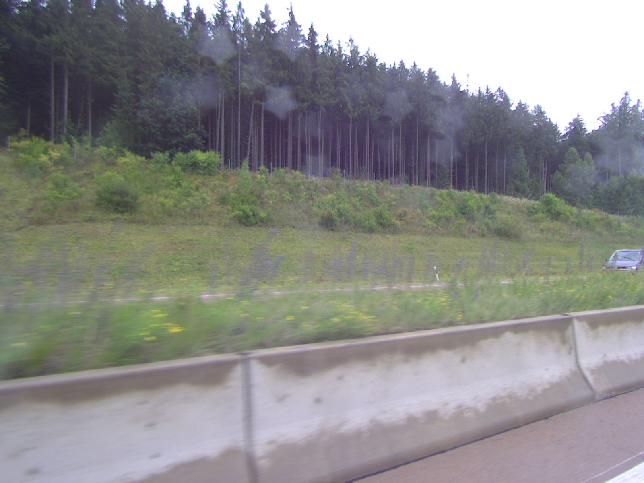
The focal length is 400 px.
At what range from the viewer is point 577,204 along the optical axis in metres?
66.3

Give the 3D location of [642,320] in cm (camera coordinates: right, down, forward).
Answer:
(402, 95, 478)

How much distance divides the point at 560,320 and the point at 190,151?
41.9 metres

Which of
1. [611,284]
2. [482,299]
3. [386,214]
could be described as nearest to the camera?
[482,299]

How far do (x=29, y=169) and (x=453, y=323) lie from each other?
37.9 meters

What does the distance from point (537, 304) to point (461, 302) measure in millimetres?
917

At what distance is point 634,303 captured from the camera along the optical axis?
502cm

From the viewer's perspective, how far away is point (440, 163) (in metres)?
71.5

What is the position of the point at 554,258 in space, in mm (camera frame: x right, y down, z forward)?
(26302, 1814, 43679)

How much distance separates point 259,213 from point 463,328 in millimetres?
31241

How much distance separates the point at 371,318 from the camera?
3167 mm

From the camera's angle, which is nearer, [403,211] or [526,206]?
[403,211]

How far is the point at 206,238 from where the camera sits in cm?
2876

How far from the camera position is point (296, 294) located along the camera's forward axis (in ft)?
14.9

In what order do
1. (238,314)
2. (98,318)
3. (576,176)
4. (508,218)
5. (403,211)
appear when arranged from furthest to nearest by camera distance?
1. (576,176)
2. (508,218)
3. (403,211)
4. (98,318)
5. (238,314)

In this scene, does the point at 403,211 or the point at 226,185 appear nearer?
the point at 226,185

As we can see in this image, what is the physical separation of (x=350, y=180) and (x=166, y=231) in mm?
29160

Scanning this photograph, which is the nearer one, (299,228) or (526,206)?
(299,228)

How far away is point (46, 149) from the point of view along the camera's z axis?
33205 millimetres

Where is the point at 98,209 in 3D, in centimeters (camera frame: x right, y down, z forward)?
(-1566, -213, 2869)

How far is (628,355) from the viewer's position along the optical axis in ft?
14.6

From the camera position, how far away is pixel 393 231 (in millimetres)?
39657

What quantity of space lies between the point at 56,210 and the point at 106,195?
3195 mm
